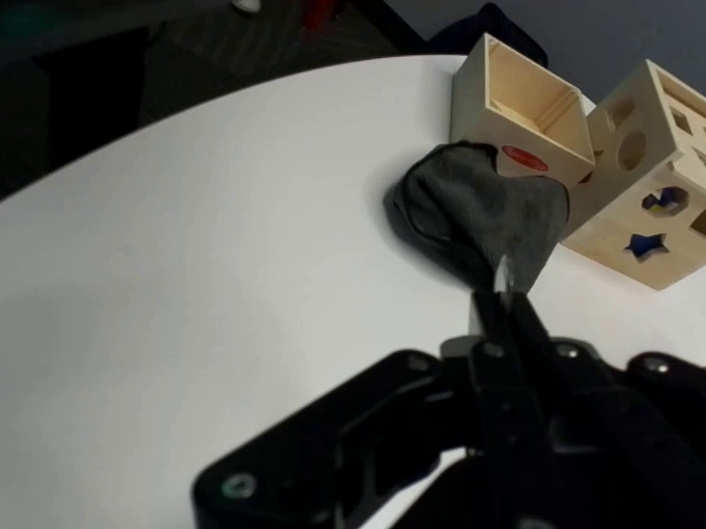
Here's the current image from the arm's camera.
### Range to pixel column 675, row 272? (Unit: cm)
52.1 cm

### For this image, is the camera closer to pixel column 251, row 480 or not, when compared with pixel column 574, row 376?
yes

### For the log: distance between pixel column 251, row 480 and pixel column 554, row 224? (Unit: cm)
41.9 cm

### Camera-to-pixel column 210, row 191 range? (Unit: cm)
36.9 cm

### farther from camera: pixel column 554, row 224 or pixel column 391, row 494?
pixel column 554, row 224

